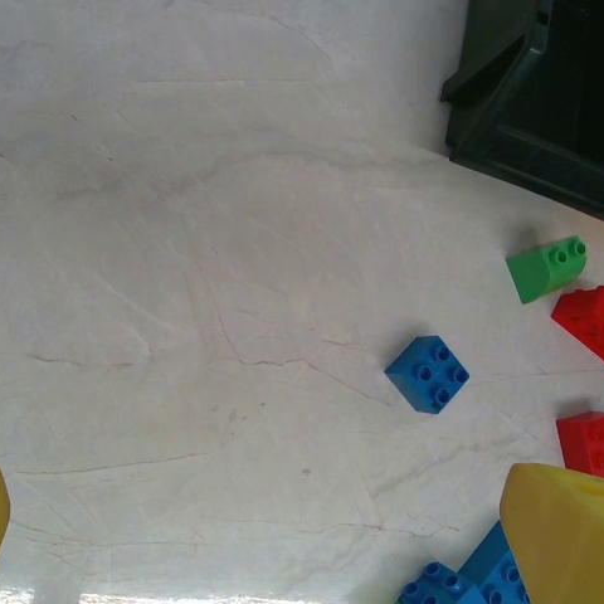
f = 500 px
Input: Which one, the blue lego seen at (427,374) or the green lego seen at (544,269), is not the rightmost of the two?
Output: The blue lego
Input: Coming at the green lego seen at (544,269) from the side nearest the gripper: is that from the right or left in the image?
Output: Left
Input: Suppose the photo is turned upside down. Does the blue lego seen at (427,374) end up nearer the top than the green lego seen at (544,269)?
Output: Yes
